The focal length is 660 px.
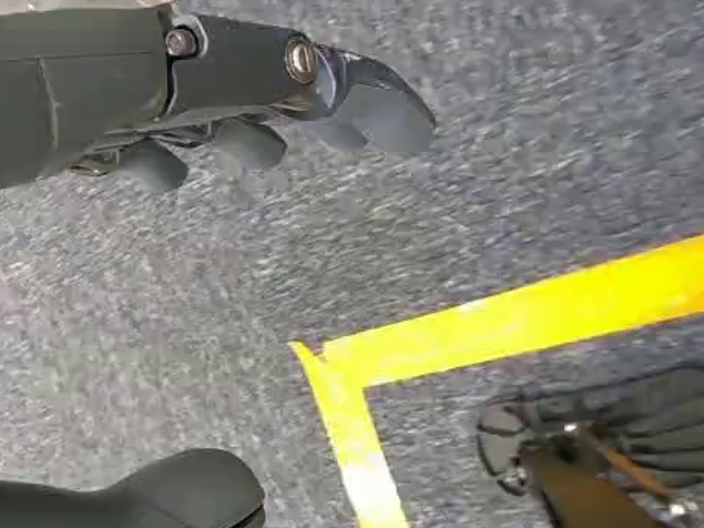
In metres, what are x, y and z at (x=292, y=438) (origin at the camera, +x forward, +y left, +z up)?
(0.836, 0.078, -0.224)

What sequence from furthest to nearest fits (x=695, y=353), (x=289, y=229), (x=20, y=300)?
(x=20, y=300), (x=289, y=229), (x=695, y=353)

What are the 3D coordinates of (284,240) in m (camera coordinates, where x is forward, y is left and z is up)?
(0.794, 0.083, 0.028)

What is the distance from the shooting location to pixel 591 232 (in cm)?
63.7

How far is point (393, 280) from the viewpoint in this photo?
28.90 inches

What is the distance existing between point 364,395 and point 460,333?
0.470 ft

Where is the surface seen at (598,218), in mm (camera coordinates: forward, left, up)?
(633, -220, 39)

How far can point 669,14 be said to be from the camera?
1.917 feet

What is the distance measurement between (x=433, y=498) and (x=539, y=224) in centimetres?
33.2

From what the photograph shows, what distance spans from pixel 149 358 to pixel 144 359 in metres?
0.011

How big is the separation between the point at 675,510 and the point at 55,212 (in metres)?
0.902

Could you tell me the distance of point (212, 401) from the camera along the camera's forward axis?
89.2cm

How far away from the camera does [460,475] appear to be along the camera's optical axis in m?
0.738

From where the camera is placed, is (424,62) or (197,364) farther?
(197,364)

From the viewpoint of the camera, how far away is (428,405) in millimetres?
742

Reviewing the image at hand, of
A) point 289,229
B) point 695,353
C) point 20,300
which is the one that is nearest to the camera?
point 695,353

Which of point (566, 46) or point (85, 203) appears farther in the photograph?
point (85, 203)

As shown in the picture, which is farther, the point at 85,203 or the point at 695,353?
the point at 85,203

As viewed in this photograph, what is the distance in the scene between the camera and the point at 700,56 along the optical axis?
58.0 cm

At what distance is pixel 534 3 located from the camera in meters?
0.628

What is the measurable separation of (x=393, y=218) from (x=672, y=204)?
0.257 meters

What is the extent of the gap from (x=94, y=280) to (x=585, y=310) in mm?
687

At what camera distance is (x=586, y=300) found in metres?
0.649
